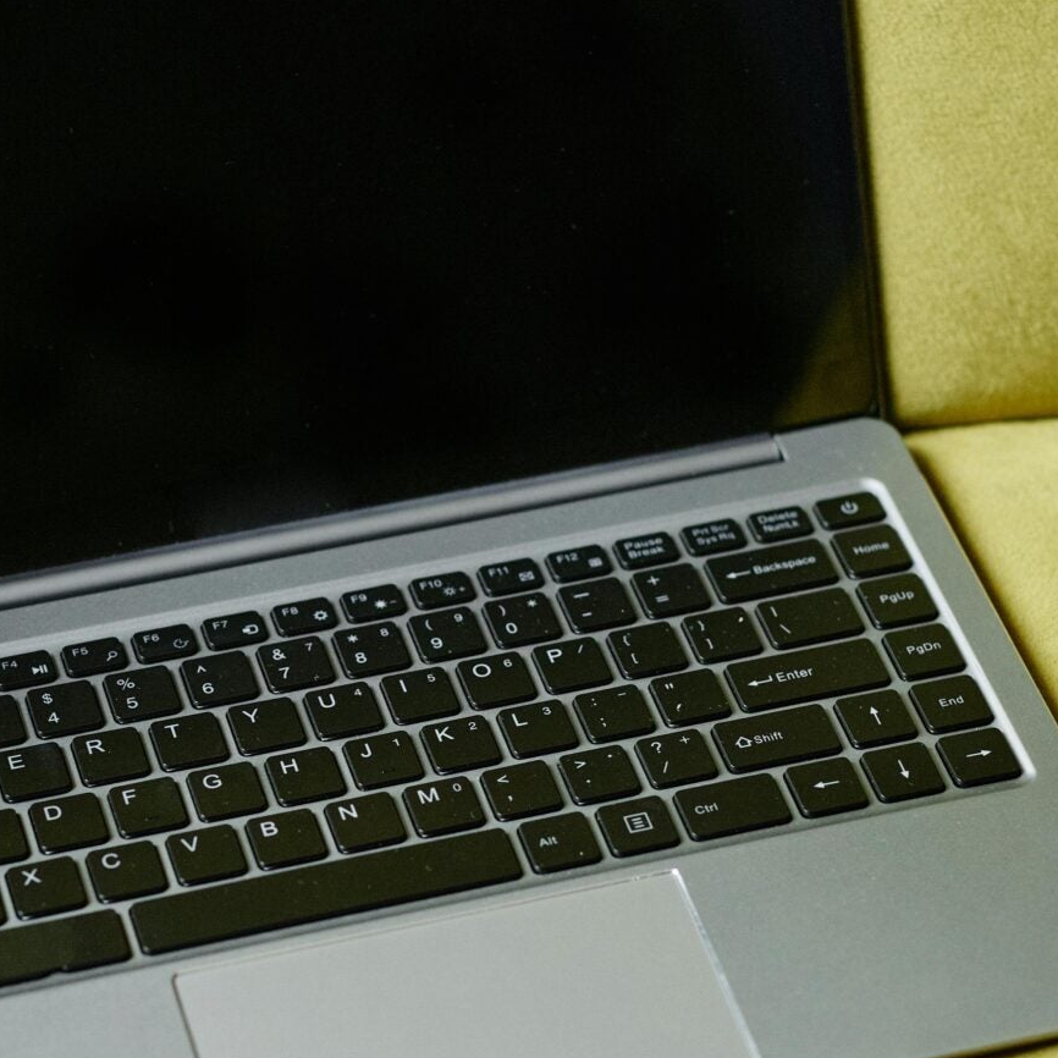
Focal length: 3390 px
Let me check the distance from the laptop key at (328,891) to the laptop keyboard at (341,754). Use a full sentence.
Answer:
The laptop key at (328,891) and the laptop keyboard at (341,754) sit about 38 mm from each other.
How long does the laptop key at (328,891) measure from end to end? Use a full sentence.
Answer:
The actual length of the laptop key at (328,891) is close to 85 mm.
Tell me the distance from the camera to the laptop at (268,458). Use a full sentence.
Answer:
As far as I can tell, the laptop at (268,458) is 830 mm from the camera.
